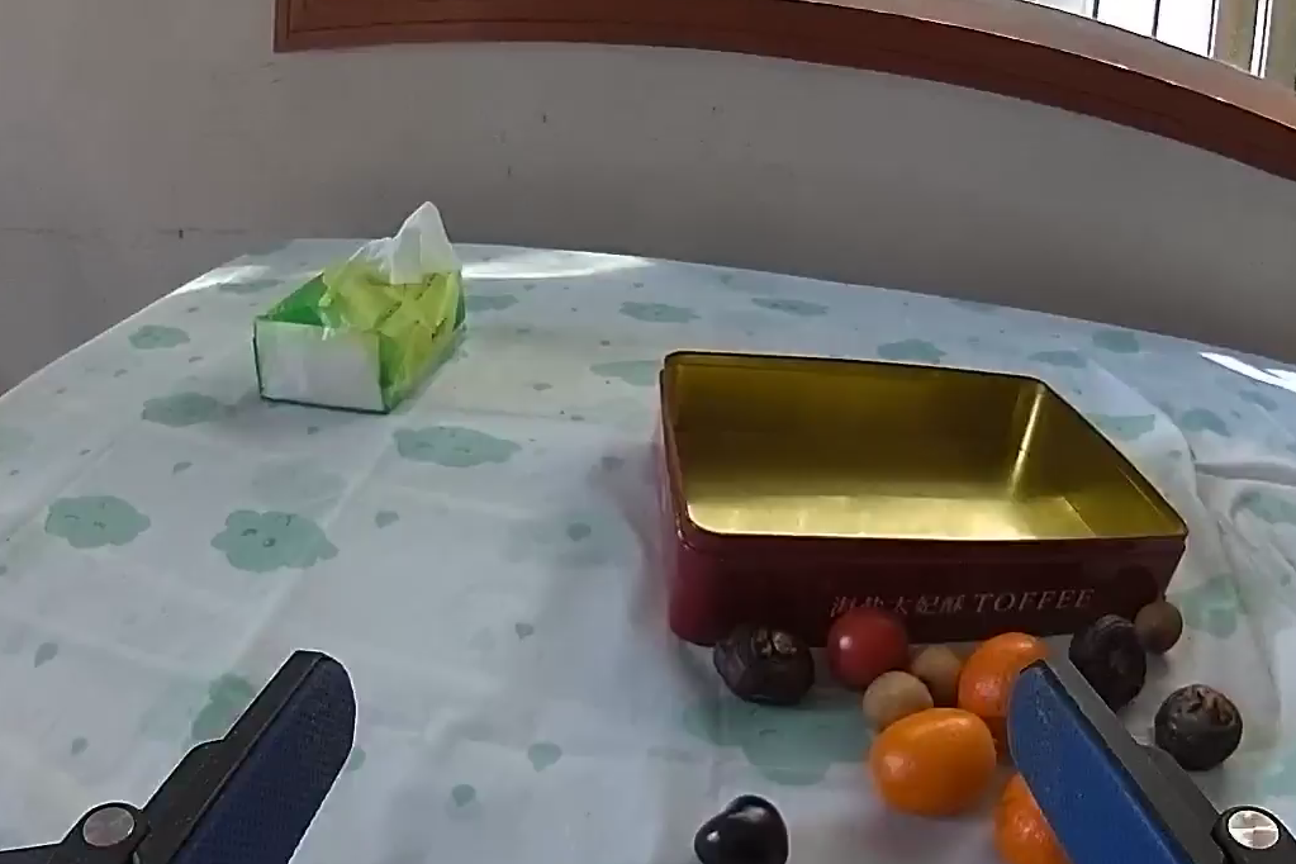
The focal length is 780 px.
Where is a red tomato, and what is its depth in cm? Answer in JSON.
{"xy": [868, 639], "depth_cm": 26.6}
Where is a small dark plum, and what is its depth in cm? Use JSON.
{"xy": [1107, 650], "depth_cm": 26.3}
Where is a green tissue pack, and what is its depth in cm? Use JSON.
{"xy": [369, 324], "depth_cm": 42.3}
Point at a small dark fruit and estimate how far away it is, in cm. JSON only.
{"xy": [741, 845], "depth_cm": 19.3}
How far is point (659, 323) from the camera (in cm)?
60.2
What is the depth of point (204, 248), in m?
0.928
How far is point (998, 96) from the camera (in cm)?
74.4
